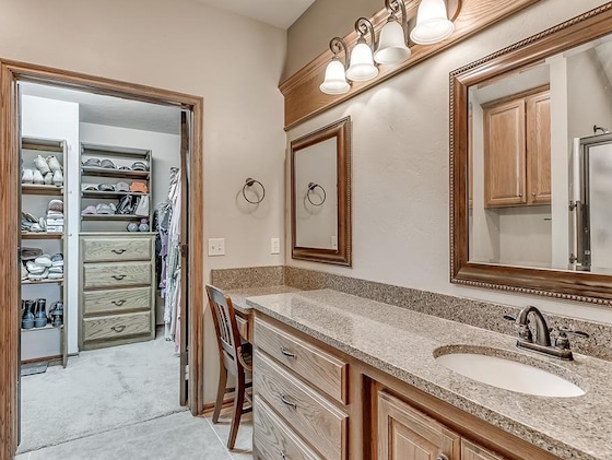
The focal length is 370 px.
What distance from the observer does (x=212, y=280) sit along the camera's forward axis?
2.51 metres

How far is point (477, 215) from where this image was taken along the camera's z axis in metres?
1.41

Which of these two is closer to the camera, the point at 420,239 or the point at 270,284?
the point at 420,239

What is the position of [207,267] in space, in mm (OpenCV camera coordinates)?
(-668, 249, 2498)

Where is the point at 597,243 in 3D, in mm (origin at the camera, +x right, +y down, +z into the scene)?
(856, 38, 1073)

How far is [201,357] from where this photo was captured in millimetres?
2507

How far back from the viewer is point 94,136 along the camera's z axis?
4.34m

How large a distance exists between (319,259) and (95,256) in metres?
2.69

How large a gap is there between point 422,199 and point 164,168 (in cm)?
392

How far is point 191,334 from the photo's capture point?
2.50 meters

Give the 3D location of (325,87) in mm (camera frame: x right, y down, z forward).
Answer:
(107, -798, 2034)

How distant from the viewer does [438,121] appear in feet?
5.14

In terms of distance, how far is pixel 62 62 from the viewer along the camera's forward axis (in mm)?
2041

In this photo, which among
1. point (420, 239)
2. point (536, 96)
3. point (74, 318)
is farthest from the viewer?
point (74, 318)

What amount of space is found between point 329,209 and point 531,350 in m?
1.40

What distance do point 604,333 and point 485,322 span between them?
0.38 meters

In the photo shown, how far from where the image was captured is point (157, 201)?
465 cm

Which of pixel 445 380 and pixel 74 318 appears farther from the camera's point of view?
pixel 74 318

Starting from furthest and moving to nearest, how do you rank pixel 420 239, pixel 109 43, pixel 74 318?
pixel 74 318 > pixel 109 43 > pixel 420 239

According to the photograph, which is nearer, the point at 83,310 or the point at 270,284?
the point at 270,284

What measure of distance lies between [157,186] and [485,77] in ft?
13.7

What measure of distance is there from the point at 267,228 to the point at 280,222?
0.40ft

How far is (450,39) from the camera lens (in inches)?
58.5
